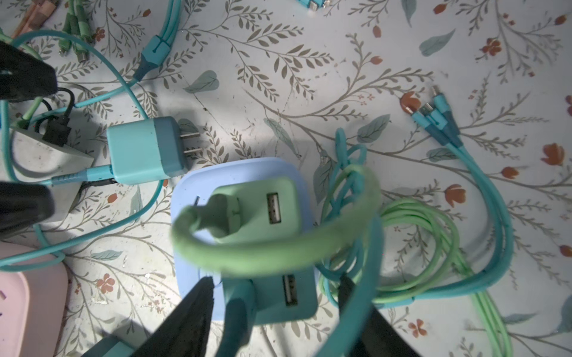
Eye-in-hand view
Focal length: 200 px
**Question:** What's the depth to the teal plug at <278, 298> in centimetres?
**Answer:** about 8.4 centimeters

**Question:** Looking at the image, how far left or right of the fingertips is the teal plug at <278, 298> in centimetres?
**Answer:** 0.2 centimeters to the right

